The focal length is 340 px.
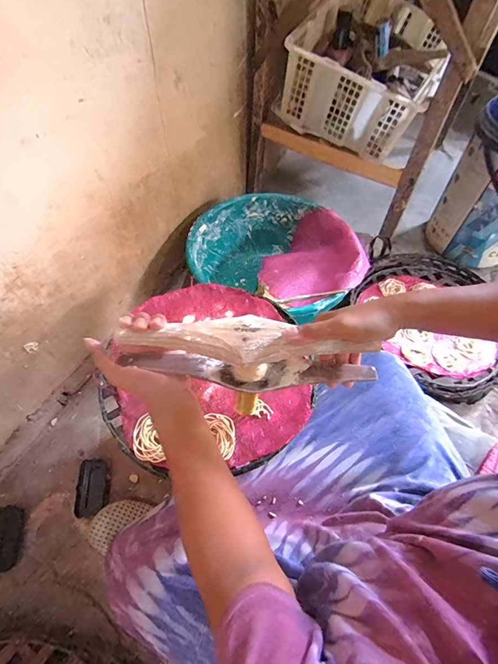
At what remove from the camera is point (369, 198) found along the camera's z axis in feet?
4.40

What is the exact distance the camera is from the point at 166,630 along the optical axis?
17.42 inches

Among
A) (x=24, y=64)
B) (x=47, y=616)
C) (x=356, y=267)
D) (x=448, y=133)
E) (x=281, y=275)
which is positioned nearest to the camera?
(x=24, y=64)

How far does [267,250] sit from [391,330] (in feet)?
2.70

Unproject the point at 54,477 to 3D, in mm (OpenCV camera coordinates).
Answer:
(-421, 317, 718)

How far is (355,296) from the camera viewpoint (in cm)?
95.8

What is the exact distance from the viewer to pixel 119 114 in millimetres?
663

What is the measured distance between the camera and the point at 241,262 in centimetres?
110.1

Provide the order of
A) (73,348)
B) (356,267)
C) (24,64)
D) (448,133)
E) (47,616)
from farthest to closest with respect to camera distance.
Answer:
(448,133) → (356,267) → (73,348) → (47,616) → (24,64)

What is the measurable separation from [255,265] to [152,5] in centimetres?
61.4

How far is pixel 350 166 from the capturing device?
3.326ft

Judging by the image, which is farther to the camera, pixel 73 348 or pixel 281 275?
pixel 281 275

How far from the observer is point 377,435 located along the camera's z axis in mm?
581

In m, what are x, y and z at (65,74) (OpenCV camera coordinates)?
(-0.280, -0.390, 0.549)

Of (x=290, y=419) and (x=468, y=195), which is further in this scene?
(x=468, y=195)

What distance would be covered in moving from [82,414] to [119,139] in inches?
23.31

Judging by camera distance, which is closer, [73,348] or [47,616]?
[47,616]

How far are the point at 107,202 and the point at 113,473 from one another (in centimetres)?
56.6

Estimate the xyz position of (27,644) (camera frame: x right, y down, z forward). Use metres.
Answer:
(-0.373, 0.528, 0.539)

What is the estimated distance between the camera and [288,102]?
0.95 m

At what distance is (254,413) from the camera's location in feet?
1.69

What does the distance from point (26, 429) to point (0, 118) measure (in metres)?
0.58

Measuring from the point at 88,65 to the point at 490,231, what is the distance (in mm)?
1080
